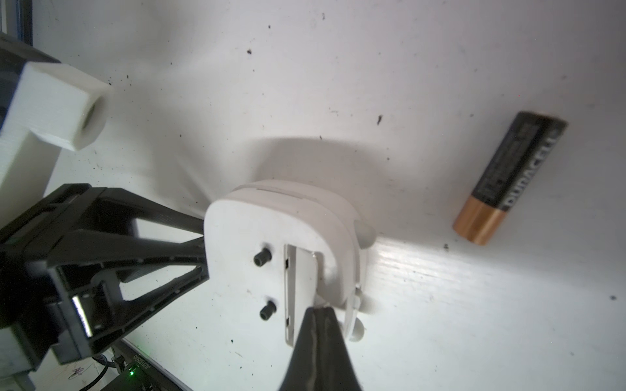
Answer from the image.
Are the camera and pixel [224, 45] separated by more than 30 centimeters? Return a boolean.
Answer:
False
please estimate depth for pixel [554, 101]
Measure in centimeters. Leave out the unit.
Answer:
7.9
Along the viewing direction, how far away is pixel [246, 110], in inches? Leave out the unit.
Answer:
5.3
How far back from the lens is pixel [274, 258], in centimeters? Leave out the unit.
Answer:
10.7
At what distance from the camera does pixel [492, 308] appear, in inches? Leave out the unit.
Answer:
4.1
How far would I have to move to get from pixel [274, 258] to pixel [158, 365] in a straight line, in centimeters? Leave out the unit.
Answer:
39.3
